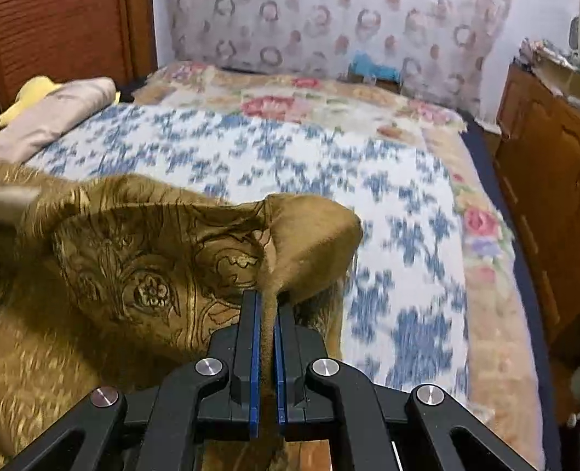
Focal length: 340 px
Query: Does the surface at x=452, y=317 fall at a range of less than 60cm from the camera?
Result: yep
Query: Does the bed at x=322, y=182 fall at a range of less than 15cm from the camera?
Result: nope
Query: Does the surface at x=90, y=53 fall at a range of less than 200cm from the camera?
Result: yep
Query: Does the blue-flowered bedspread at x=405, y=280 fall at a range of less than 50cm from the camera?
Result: yep
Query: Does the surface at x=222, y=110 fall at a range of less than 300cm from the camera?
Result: yep
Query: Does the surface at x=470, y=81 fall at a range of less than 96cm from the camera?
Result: nope
